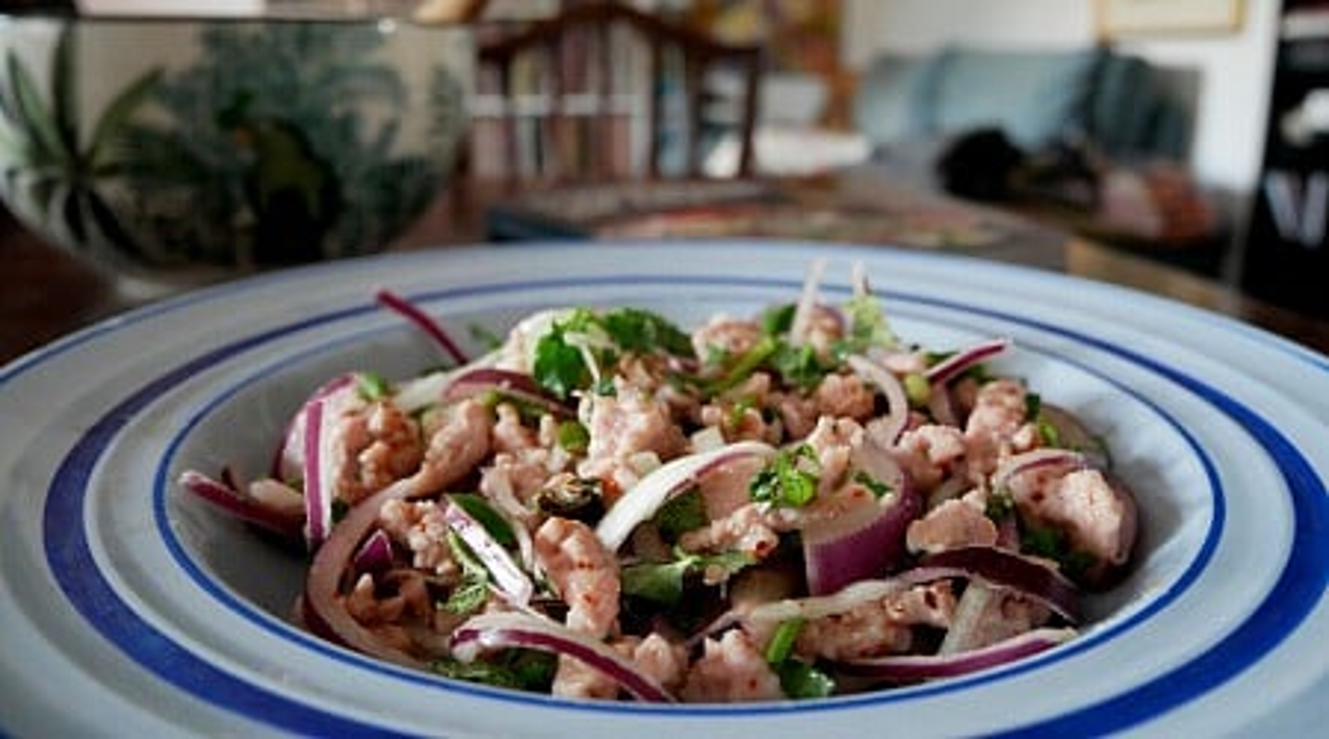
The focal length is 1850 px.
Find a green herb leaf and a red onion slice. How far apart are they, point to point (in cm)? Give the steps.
Green herb leaf: pixel (677, 574), depth ≈ 32.0 cm
Red onion slice: pixel (958, 660), depth ≈ 30.1 cm
Offset in the image plane ≈ 4.7 cm
Depth offset = 32.0 - 30.1 = 1.9 cm
Distance = √(offset in the image plane² + depth offset²) = √(4.7² + 1.9²) = 5.1 cm
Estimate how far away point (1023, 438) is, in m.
0.360
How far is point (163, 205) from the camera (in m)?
0.454
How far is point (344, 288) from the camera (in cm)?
43.9
